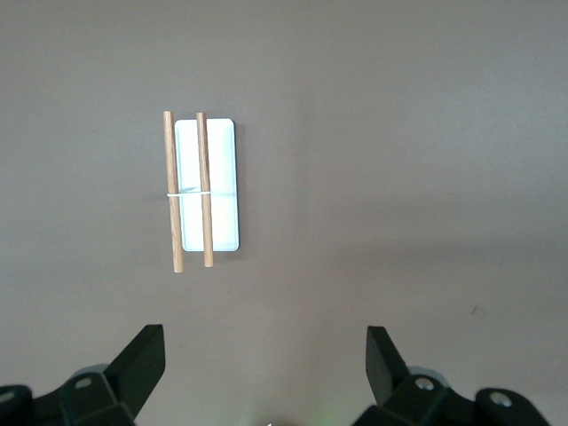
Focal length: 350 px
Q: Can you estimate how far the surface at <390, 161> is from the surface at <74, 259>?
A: About 633 mm
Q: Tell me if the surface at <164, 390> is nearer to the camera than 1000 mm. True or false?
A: True
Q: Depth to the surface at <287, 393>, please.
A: About 689 mm
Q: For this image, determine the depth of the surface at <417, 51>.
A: About 595 mm
